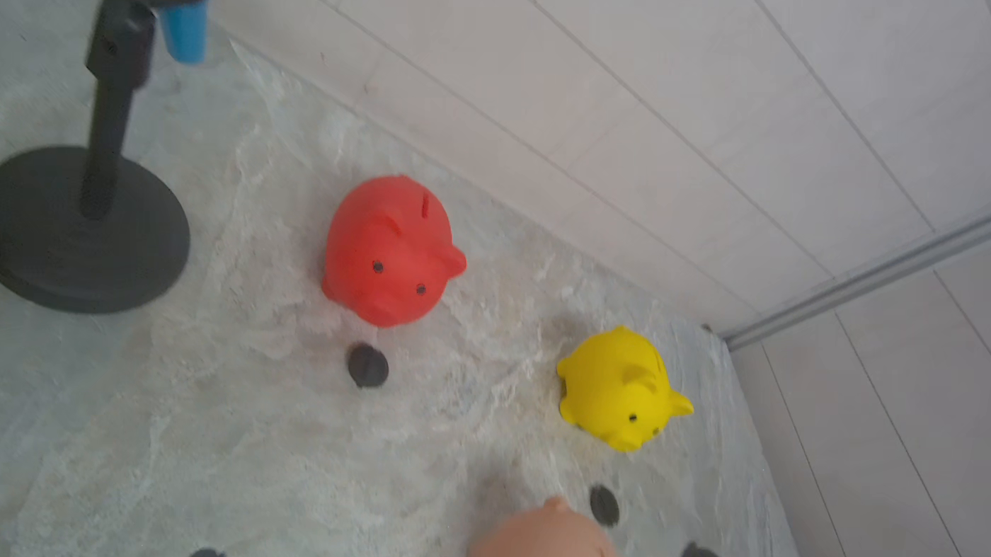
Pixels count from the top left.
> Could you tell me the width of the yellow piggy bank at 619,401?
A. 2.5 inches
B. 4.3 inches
B.
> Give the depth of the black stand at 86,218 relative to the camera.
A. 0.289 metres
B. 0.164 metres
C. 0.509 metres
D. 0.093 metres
A.
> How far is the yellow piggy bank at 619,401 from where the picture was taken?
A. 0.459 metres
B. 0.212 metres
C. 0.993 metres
A.
